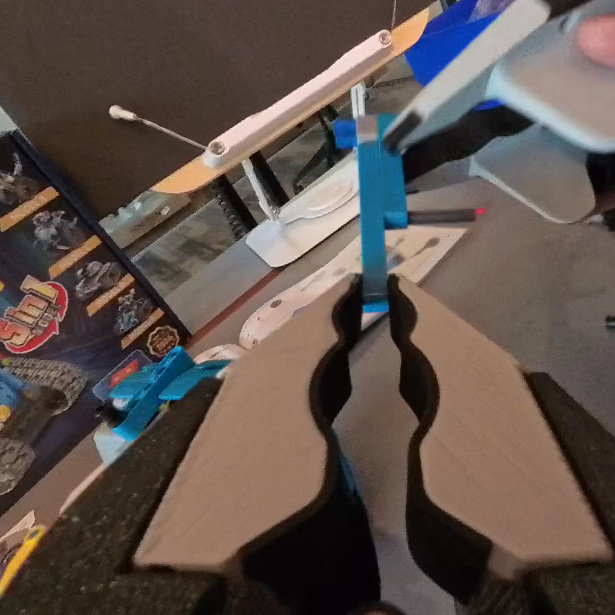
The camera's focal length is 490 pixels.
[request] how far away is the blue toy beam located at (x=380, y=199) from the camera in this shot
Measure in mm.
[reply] 160 millimeters
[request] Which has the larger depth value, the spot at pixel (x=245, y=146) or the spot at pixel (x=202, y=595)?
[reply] the spot at pixel (x=245, y=146)
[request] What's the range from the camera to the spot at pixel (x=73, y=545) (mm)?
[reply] 70 millimeters
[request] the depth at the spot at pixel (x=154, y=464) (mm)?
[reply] 80 millimeters
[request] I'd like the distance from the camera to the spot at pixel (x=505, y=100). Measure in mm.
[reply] 152 millimeters
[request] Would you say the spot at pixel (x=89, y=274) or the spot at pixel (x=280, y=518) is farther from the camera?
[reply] the spot at pixel (x=89, y=274)
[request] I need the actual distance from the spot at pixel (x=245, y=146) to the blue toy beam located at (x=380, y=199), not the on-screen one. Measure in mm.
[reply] 330 millimeters
